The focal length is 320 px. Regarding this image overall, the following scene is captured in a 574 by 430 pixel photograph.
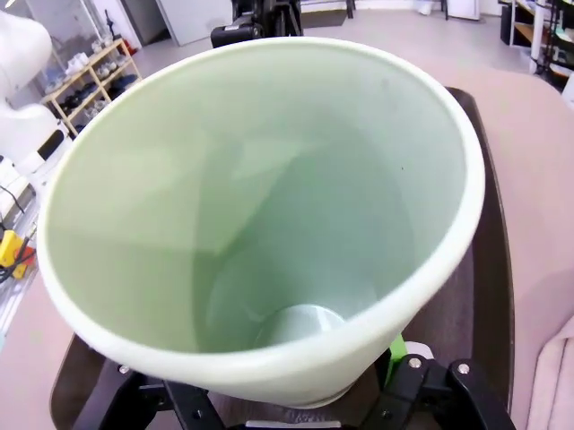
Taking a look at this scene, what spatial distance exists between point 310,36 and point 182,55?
153.5 cm

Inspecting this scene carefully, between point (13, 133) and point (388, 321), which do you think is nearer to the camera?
point (388, 321)

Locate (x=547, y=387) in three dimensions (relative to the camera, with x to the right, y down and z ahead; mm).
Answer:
(157, 99, 133)

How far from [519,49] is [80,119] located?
3.874m

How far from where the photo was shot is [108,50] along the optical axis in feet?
7.640

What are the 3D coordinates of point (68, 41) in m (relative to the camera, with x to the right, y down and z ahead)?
(-2.056, -1.716, 2.191)

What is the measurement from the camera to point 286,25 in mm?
260

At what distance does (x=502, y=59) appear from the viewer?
1916 mm

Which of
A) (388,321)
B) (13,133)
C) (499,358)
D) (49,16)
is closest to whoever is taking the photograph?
(388,321)

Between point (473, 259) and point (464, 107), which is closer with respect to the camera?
point (473, 259)

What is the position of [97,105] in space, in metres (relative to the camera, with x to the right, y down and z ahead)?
(-1.725, -1.080, 2.448)

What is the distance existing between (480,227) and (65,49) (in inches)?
133.25

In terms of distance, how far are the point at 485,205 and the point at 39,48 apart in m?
0.629

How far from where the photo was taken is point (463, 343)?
0.545 ft

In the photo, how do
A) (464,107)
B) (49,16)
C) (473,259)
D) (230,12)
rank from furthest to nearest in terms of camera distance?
(230,12)
(49,16)
(464,107)
(473,259)

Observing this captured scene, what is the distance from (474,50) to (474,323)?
2.784 metres

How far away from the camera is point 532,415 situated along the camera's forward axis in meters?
0.124

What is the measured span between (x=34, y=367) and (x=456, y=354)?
1.159ft

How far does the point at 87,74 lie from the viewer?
229.4cm

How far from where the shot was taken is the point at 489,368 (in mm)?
143

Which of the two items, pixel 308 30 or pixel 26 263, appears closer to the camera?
pixel 26 263

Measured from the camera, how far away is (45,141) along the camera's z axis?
1.337 ft

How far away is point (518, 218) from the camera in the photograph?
0.679 ft
